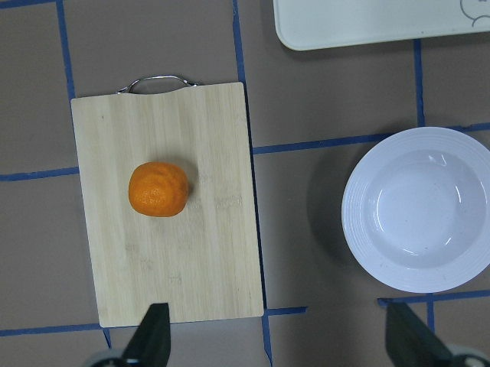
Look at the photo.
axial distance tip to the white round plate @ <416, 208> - 336 millimeters.
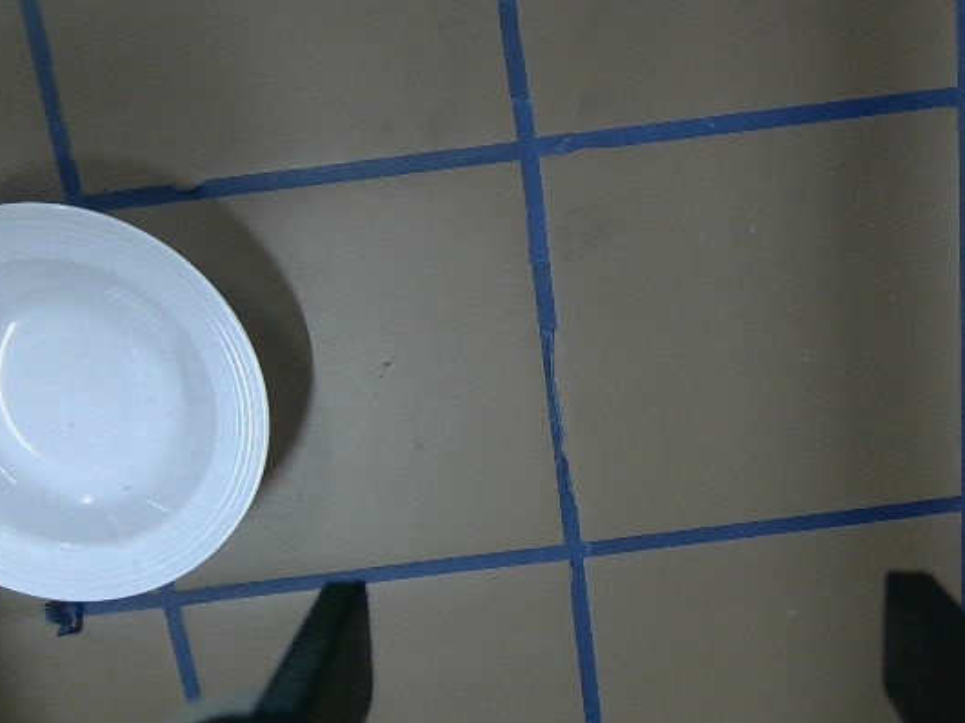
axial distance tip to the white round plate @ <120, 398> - 310 millimeters.
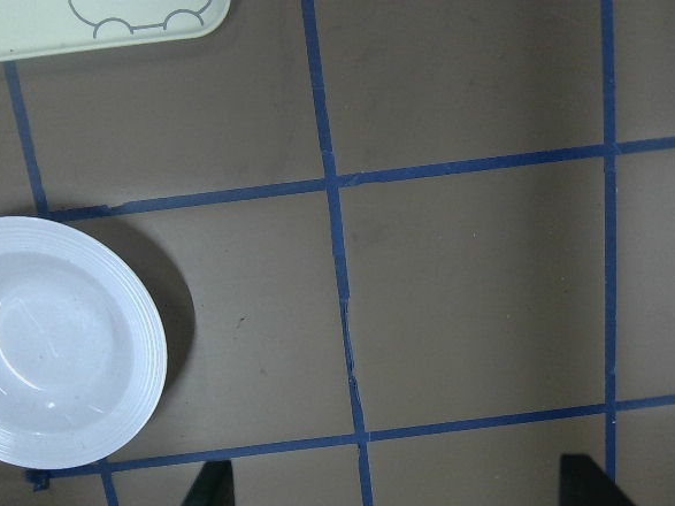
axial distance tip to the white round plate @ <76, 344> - 309 millimeters.
